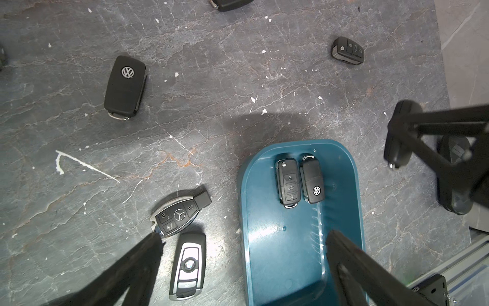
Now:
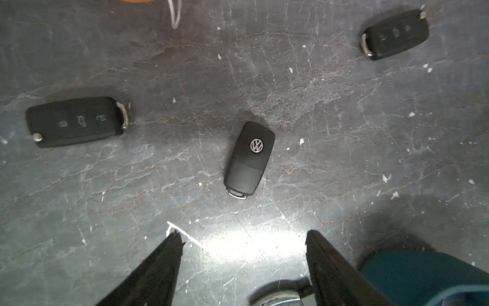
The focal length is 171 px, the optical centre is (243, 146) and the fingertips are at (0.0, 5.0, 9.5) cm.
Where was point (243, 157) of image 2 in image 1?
[116, 82]
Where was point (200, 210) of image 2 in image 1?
[89, 137]
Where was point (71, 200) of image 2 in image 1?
out of view
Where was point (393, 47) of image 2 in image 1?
[230, 0]
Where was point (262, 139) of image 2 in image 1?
[132, 67]
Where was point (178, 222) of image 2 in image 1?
[68, 150]
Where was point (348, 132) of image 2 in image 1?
[215, 66]
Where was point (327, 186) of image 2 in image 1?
[206, 108]
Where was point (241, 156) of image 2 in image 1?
[114, 81]
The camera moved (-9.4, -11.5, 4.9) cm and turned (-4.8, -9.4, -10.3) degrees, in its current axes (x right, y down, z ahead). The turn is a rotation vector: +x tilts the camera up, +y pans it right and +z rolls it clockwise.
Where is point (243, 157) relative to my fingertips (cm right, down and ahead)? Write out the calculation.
In image 1: (116, 82)
Lens distortion: small
Corrected for the turn = (116, 82) rotated by (4.8, 9.4, 10.3) degrees = (165, 54)
Parallax in y = 54 - 157 = -103 px
Pixels from centre = 54 - 146 = -92 px
Depth = (focal length * move down - pixels from centre * move ahead) / parallax = (171 * (-11.5) - (-92) * 4.9) / (-103) = (-1966.5 - (-450.8)) / (-103) = -1515.7 / (-103) = 14.7 cm
Right of the camera = (x - centre x) * depth / focal length = (243 - 243) * 14.7 / 171 = 0.0 cm
Down from the camera = (y - centre y) * depth / focal length = (157 - 146) * 14.7 / 171 = 0.9 cm
Offset = (right, down, depth) - fingertips = (0.0, 0.9, 14.7) - (0.0, 5.0, 9.5) = (0.0, -4.1, 5.2) cm
Between the fingers? no
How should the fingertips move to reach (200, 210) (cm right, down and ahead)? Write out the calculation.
In image 1: (89, 137)
Lens distortion: small
Corrected for the turn = (89, 137) rotated by (4.8, 9.4, 10.3) degrees = (137, 102)
Parallax in y = 102 - 210 = -108 px
Pixels from centre = 102 - 146 = -44 px
Depth = (focal length * move down - pixels from centre * move ahead) / parallax = (171 * (-11.5) - (-44) * 4.9) / (-108) = (-1966.5 - (-215.6)) / (-108) = -1750.9 / (-108) = 16.2 cm
Right of the camera ~ -4.1 cm
Down from the camera ~ 5.7 cm
Offset = (right, down, depth) - fingertips = (-4.1, 5.7, 16.2) - (0.0, 5.0, 9.5) = (-4.1, 0.7, 6.7) cm
Between the fingers? no
